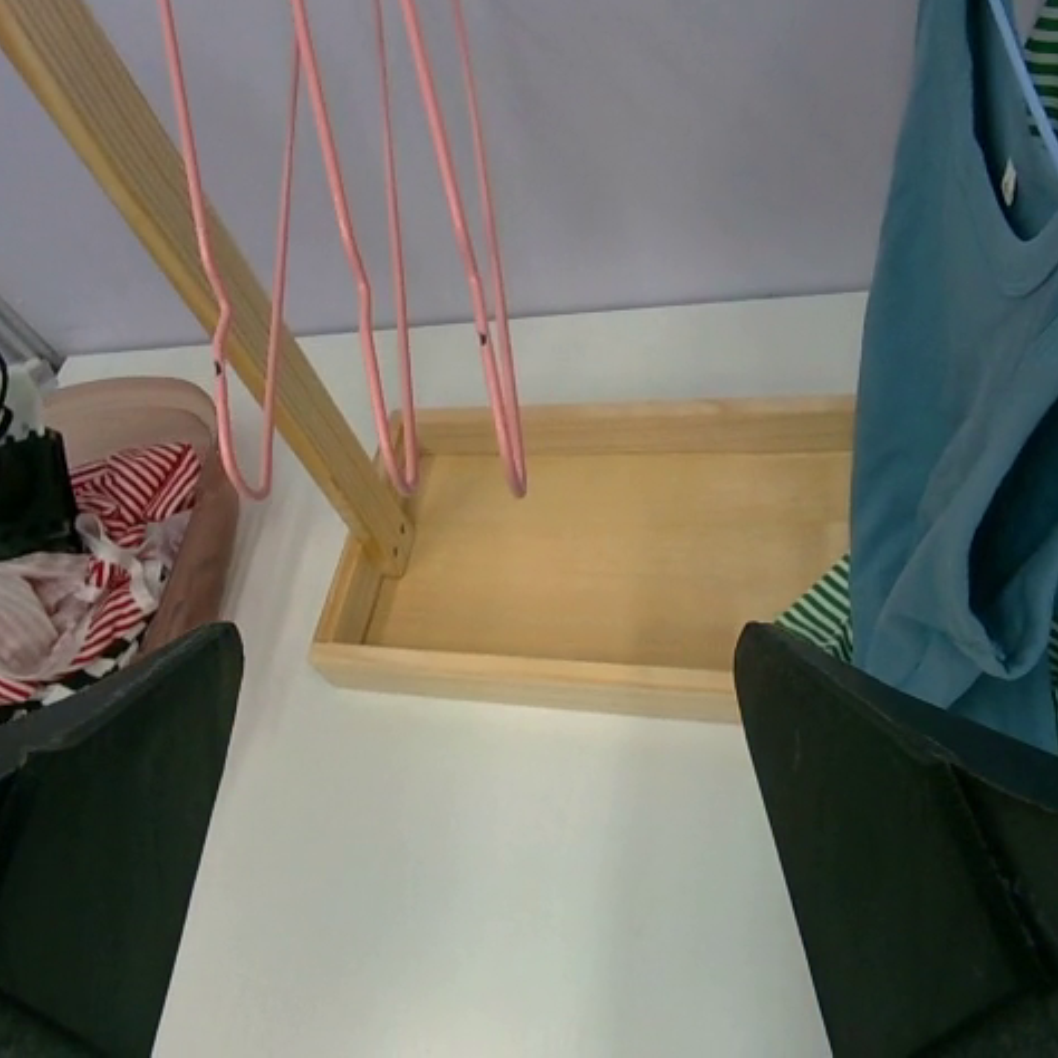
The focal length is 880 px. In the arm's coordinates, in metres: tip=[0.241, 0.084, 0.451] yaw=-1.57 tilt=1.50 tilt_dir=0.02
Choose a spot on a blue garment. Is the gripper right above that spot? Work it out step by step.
Blue garment: pixel (1005, 387)
Going straight down, the gripper lands at: (723, 1006)
Offset right in the picture: about 0.146 m
Offset up in the picture: about 0.142 m
Picture right, in the arm's axes = (cos(yaw), sin(yaw)) = (cos(-1.57), sin(-1.57)) = (0.001, -1.000)
Picture up, in the arm's axes = (-sin(yaw), cos(yaw)) = (1.000, 0.001)
Move = offset right * picture right + offset up * picture up = 0.146 * (0.001, -1.000) + 0.142 * (1.000, 0.001) = (0.142, -0.146) m
Goal = tip + move = (0.241, 0.084) + (0.142, -0.146) = (0.383, -0.062) m
Length of the move = sqrt(0.142^2 + (-0.146)^2) = 0.204 m
Lined up (within 0.02 m)? 0.204 >= 0.02, so no
